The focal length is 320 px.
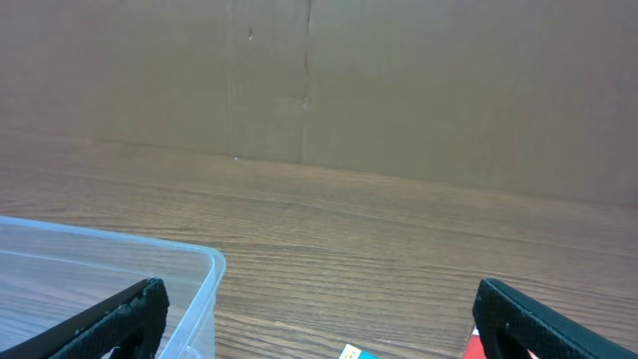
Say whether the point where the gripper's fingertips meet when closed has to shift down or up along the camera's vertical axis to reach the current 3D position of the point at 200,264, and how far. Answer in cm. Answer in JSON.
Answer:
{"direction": "down", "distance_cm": 3.0}

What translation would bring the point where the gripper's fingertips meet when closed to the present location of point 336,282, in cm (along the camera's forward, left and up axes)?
(26.5, -2.3, -8.1)

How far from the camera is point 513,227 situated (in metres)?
0.491

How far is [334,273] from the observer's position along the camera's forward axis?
14.68 inches

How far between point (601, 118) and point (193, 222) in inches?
26.61

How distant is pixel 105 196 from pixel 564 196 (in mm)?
796

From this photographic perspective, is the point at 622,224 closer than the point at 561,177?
Yes

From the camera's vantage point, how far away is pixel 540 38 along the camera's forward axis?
19.88 inches

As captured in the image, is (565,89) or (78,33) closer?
(565,89)

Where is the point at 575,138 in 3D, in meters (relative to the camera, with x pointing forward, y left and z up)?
(0.559, -0.454, 0.070)

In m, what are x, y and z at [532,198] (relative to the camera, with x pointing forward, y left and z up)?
(0.586, -0.396, -0.038)

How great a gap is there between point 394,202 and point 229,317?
325 mm

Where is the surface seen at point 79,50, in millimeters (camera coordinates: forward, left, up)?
(608, 450, 243)

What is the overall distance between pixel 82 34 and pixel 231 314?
60.4 centimetres

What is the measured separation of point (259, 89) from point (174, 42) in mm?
172

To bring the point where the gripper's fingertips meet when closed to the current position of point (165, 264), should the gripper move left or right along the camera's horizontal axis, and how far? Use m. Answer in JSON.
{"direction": "left", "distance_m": 0.115}

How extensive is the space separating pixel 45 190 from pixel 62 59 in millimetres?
297

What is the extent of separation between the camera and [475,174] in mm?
610

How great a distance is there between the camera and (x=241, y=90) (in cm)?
60.1

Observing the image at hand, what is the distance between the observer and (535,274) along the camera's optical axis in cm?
39.6

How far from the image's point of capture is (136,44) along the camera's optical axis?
1.935 feet

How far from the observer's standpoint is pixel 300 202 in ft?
1.680

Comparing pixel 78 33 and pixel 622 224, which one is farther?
pixel 78 33

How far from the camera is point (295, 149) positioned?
636 mm

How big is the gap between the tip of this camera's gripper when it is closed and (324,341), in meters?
0.228
